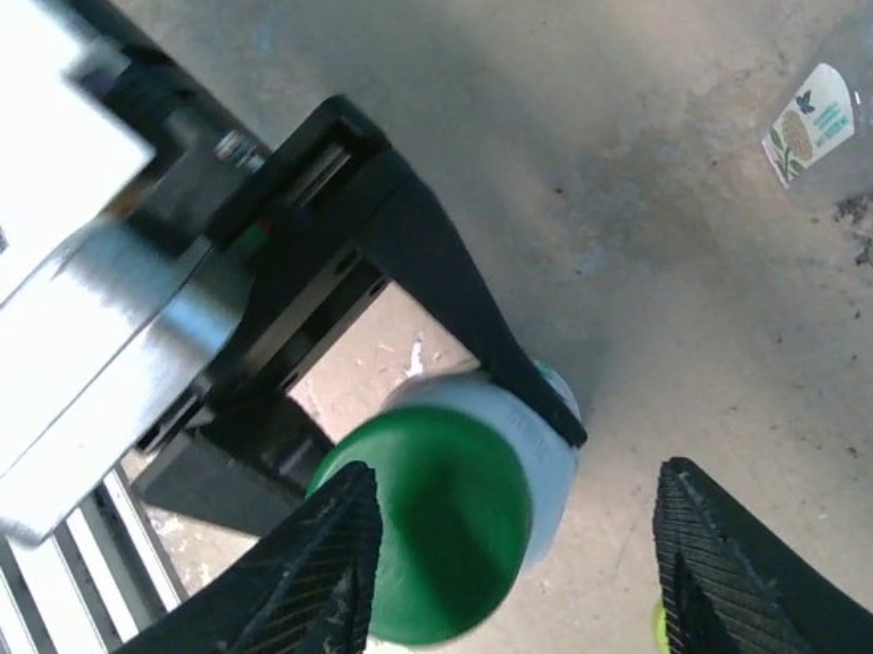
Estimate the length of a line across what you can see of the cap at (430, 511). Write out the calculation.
Actual size ~ 4.0 cm
Opposite edges: (389, 412), (477, 624)
Apparent size = sqrt((477 - 389)**2 + (624 - 412)**2) = 230 px
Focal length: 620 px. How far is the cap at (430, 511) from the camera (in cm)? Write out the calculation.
Distance = focal length * actual size / apparent size = 620 * 4.0 / 230 = 10.8 cm
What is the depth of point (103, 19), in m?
0.161
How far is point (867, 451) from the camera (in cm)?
29.5
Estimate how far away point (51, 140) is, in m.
0.079
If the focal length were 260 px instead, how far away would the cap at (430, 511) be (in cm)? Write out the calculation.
Distance = focal length * actual size / apparent size = 260 * 4.0 / 230 = 4.5 cm
